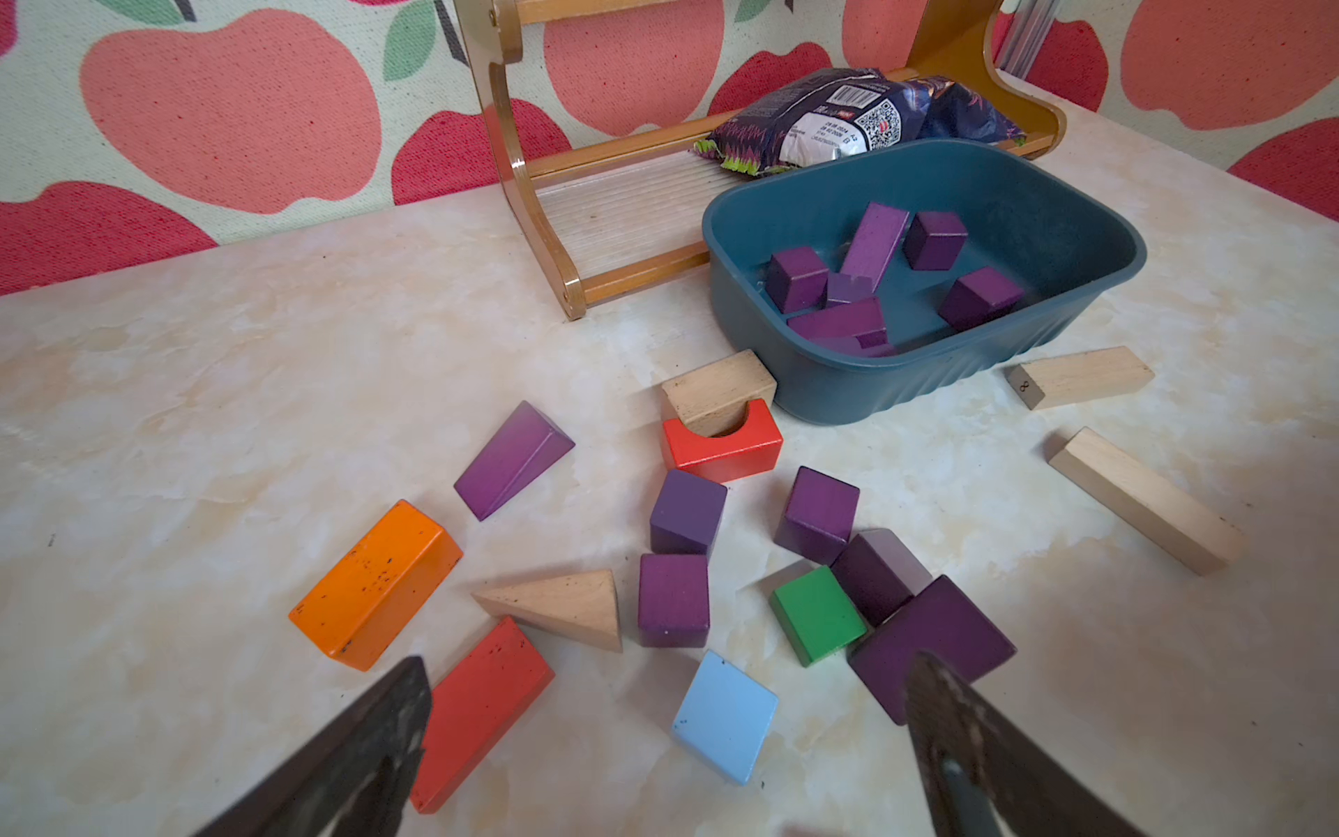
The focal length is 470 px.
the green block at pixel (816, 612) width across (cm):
3.2
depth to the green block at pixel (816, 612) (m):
0.205
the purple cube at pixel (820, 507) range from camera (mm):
218
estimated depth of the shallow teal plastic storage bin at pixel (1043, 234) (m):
0.315
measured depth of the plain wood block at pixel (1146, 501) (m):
0.233
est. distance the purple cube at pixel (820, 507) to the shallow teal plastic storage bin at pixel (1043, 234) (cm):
25.8
